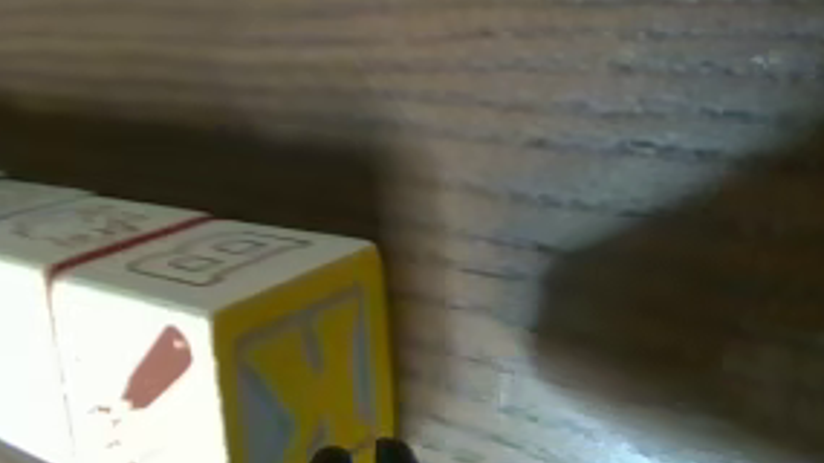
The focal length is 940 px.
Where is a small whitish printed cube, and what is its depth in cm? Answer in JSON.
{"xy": [221, 325], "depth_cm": 9.9}
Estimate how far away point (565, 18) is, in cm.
9.5
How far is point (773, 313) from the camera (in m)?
0.088
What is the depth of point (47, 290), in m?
0.117
